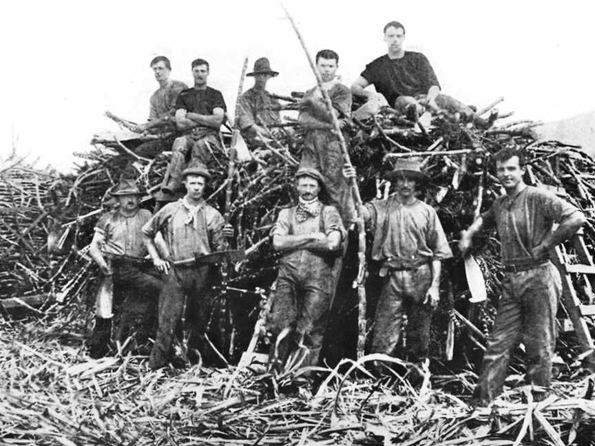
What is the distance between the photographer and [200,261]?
632cm

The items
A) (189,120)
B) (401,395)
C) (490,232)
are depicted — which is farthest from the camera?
(189,120)

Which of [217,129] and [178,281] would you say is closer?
[178,281]

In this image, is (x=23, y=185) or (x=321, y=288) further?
(x=23, y=185)

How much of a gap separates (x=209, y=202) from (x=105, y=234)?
3.86 ft

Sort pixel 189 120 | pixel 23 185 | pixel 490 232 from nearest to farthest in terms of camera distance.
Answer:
pixel 490 232, pixel 189 120, pixel 23 185

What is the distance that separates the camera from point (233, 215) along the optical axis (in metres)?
6.96

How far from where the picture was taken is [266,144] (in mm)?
6621

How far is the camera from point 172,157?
7.35m

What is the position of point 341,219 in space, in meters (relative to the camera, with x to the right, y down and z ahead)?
(0.41, -0.04, 6.00)

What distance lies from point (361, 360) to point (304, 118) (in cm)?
325

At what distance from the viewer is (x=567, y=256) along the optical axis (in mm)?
6547

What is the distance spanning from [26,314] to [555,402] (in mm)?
7154

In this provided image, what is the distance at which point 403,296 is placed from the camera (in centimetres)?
577

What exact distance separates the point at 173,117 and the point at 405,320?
12.5ft

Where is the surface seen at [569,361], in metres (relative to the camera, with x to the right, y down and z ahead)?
(2.67, 1.36, 6.38)

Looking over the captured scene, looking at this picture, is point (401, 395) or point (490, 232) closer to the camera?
point (401, 395)

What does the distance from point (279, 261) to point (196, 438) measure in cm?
236

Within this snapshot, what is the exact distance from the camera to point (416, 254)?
18.9ft

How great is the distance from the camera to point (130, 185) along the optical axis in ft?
23.0

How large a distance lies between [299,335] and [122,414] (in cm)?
173

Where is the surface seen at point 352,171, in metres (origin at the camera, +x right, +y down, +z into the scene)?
(0.48, -0.45, 5.67)

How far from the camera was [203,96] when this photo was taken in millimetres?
7562
